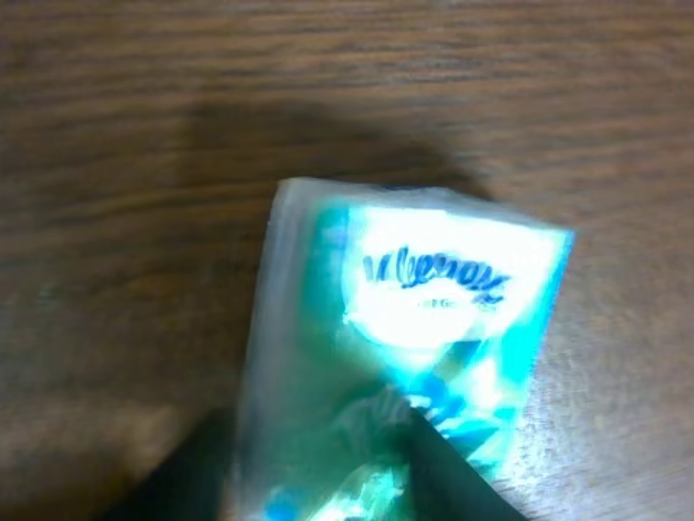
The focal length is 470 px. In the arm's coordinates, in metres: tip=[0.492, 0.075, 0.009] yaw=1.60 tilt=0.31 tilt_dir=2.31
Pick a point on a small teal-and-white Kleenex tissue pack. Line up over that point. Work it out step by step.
Small teal-and-white Kleenex tissue pack: at (411, 306)
Where the gripper would land: (311, 431)
Offset right in the image ≈ 0.013 m
Offset up in the image ≈ 0.031 m
Image right, in the arm's axes = (cos(yaw), sin(yaw)) = (cos(1.60), sin(1.60)) = (-0.029, 1.000)
Image up, in the arm's axes = (-sin(yaw), cos(yaw)) = (-1.000, -0.029)
Move = offset right × image right + offset up × image up = 0.013 × (-0.029, 1.000) + 0.031 × (-1.000, -0.029) = (-0.031, 0.012) m
Goal = tip + move = (0.492, 0.075) + (-0.031, 0.012) = (0.461, 0.087) m
Length of the move = √((-0.031)² + 0.012²) = 0.033 m
Lined up already (within 0.02 m)? 0.033 ≥ 0.02, so no
